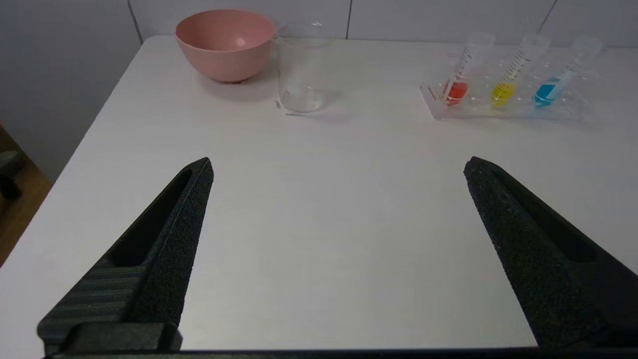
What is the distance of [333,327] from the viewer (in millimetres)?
281

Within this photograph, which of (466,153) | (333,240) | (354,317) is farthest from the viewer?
(466,153)

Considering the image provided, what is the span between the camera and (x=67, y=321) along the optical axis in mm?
61

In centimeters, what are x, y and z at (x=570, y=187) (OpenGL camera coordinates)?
(32.1, -1.3, -40.1)

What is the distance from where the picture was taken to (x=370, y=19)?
2.040 ft

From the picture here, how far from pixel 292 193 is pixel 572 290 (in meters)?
0.32

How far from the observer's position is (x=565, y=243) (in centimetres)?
7.8

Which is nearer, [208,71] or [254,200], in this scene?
[254,200]

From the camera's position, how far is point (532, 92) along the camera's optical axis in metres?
0.49

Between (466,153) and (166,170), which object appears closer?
(166,170)

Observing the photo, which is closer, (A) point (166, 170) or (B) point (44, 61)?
(A) point (166, 170)

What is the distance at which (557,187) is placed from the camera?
40.1 centimetres

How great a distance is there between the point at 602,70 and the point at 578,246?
73.1 cm

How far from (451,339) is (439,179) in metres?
0.19

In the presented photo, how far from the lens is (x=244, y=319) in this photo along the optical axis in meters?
0.28

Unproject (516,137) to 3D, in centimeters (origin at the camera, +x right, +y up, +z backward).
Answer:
(28.8, 5.7, -45.7)

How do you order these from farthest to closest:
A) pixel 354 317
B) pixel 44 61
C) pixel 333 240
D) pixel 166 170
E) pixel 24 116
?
pixel 24 116 > pixel 44 61 > pixel 166 170 > pixel 333 240 > pixel 354 317

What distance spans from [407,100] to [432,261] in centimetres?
27.0

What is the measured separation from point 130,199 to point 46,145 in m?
0.70

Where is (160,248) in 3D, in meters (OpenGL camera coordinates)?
(-0.038, -0.017, -0.078)

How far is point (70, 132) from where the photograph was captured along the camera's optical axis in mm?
803

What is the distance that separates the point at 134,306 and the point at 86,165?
0.40 metres

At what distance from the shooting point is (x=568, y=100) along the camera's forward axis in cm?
51.8
